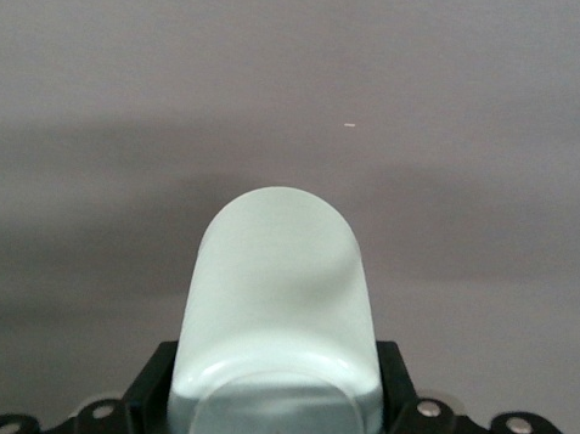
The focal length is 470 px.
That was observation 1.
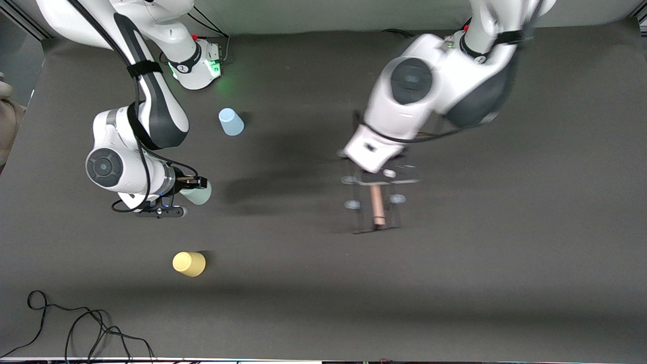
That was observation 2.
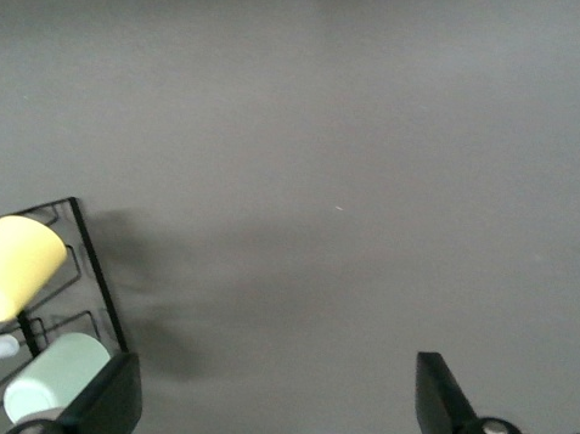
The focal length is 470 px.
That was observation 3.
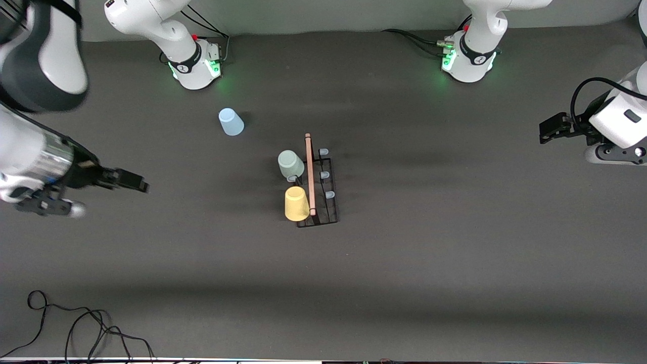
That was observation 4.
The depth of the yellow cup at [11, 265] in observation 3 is 455 mm.
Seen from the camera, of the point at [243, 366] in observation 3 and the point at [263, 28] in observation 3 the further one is the point at [243, 366] in observation 3.
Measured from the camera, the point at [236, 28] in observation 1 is 271 mm away.
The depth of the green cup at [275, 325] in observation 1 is 115 mm.
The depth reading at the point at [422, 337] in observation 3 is 540 mm.
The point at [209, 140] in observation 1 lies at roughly 299 mm from the camera.
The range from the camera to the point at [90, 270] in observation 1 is 341 mm.
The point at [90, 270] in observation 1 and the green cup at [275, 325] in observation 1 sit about 266 mm from each other.
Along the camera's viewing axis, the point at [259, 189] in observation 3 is 529 mm out.
